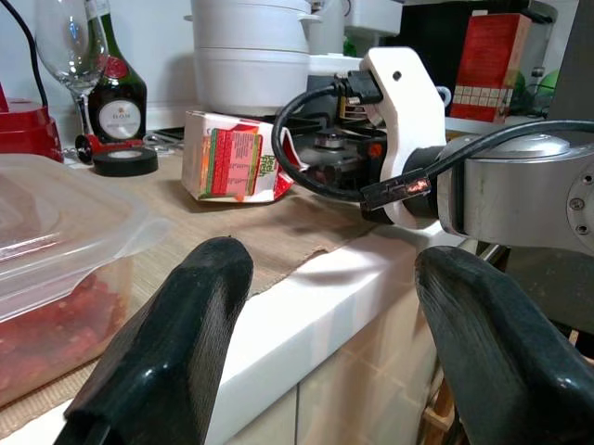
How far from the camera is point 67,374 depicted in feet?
0.497

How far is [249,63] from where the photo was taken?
0.551m

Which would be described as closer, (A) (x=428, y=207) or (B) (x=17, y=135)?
(A) (x=428, y=207)

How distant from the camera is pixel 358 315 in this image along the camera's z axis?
0.784 ft

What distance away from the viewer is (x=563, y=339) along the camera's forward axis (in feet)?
0.203

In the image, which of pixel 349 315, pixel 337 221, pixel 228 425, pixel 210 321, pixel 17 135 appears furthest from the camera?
pixel 17 135

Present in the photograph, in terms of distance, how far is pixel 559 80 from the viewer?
0.404 metres

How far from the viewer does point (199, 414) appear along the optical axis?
0.068m

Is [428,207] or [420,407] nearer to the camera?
[428,207]

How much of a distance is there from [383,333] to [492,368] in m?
0.263

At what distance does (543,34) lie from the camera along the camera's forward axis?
3.266 ft

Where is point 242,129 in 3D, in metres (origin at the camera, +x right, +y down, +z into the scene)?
(-0.046, -0.077, 0.303)

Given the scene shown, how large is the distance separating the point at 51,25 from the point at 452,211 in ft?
1.611

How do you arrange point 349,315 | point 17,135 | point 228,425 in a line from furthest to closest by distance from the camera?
point 17,135
point 349,315
point 228,425

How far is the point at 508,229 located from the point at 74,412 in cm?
20.6

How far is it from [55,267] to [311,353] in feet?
0.439

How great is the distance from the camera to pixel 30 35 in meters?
0.428

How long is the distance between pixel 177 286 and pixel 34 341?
0.315 feet

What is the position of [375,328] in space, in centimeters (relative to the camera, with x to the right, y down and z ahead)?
(6.0, 8.2, 30.0)

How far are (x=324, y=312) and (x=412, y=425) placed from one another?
0.437 m

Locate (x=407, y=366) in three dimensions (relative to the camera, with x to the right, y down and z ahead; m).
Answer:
(0.119, 0.157, 0.418)

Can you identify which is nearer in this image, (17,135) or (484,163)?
(484,163)

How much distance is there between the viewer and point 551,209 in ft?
0.612
